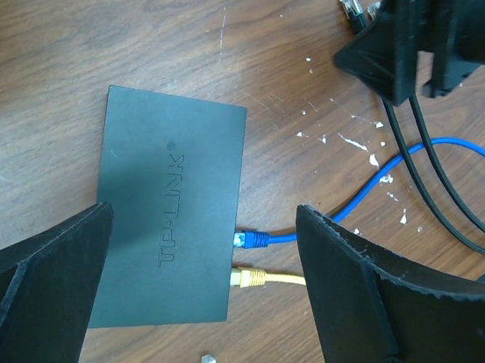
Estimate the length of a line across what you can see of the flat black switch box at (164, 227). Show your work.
Actual span ≈ 15.6 cm
Opposite edges: (155, 324), (177, 97)
Span in pixels = sqrt((177 - 155)^2 + (324 - 97)^2) = 228 px
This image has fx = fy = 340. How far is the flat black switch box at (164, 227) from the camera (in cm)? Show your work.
Distance = focal length * actual span / span in pixels = 340 * 15.6 / 228 = 23.3 cm
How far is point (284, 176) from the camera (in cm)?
29.4
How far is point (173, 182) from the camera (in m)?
0.236
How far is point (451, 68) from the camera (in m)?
0.213
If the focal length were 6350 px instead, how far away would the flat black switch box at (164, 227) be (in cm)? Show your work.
Distance = focal length * actual span / span in pixels = 6350 * 15.6 / 228 = 434.5 cm
